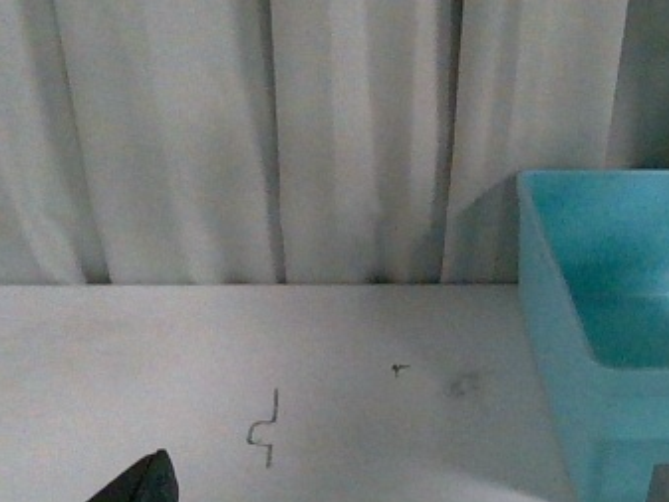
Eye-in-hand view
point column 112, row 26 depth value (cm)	51.1
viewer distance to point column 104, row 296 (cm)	62.0
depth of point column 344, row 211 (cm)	58.3
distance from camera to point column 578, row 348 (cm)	39.7
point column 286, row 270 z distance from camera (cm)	61.9
